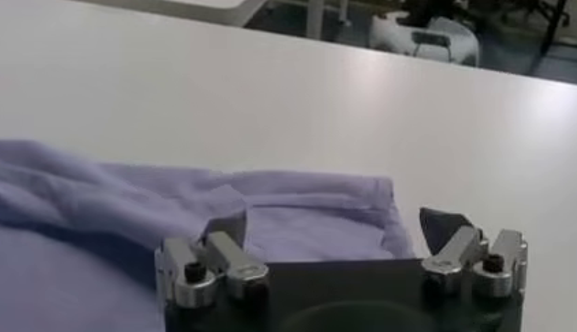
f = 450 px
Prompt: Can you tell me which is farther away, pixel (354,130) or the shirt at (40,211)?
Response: Pixel (354,130)

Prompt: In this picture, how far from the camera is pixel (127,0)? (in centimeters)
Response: 66.9cm

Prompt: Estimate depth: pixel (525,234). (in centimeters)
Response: 31.0cm

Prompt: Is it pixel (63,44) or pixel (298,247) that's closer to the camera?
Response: Pixel (298,247)

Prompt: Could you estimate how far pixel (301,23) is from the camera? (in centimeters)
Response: 296.5cm

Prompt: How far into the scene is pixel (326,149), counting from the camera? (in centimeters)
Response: 38.0cm

